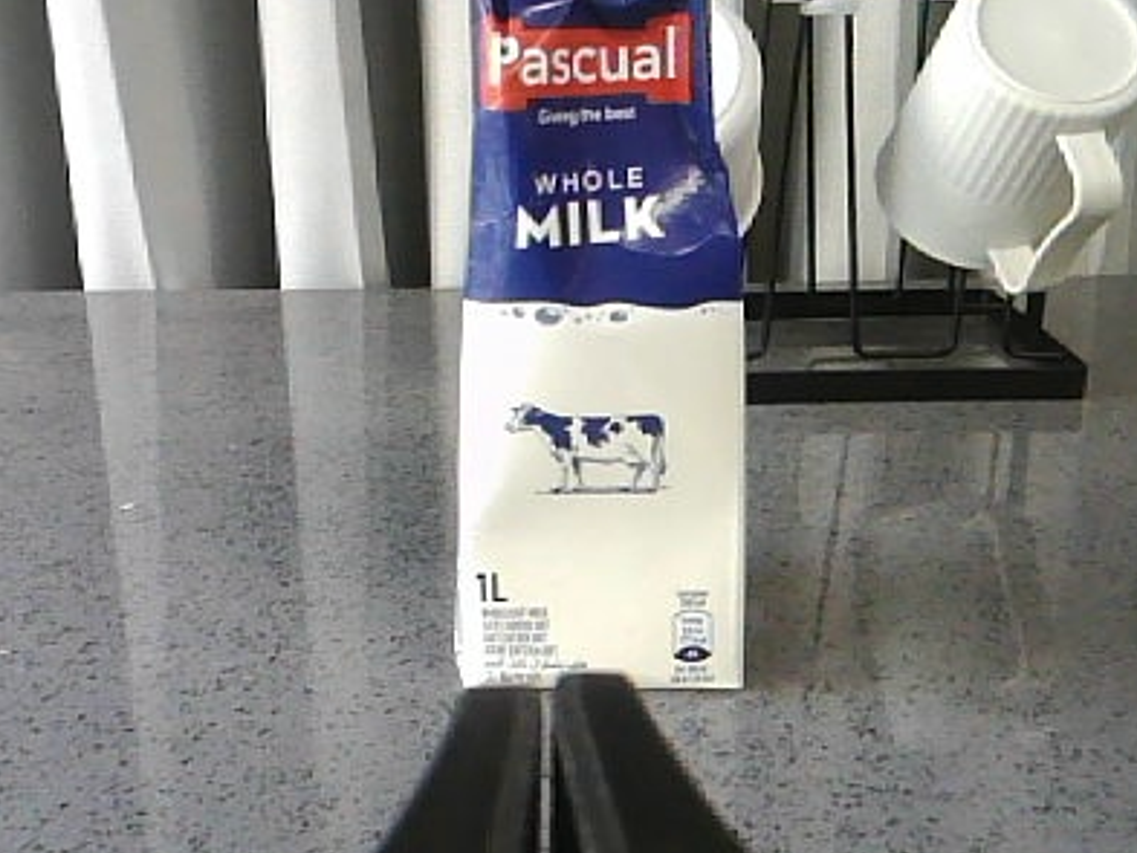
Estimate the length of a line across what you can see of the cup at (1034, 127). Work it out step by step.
Real span ~ 8.3 cm
Opposite edges: (921, 71), (1117, 169)
Span in pixels = sqrt((1117 - 921)**2 + (169 - 71)**2) = 219 px
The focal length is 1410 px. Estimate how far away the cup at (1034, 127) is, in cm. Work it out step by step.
Depth = focal length * real span / span in pixels = 1410 * 8.3 / 219 = 53.4 cm
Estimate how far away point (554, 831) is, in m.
0.101
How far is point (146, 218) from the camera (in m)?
0.752
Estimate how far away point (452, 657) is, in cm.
39.1
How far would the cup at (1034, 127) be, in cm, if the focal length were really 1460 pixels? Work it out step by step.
Depth = focal length * real span / span in pixels = 1460 * 8.3 / 219 = 55.3 cm
